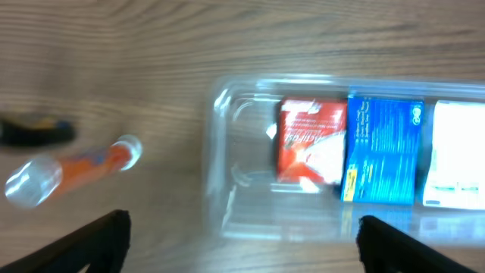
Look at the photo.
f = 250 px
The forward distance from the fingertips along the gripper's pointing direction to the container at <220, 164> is 181 millimetres.
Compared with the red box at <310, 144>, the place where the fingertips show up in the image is lower.
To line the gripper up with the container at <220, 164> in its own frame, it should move 27 millimetres left and 87 millimetres down.
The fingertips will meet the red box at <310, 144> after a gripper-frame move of 70 millimetres right, 49 millimetres down and 159 millimetres forward.
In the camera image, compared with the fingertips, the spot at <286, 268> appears lower.
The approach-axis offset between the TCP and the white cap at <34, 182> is 61 millimetres.
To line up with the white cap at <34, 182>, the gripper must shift left.
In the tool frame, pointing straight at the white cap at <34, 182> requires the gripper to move down.
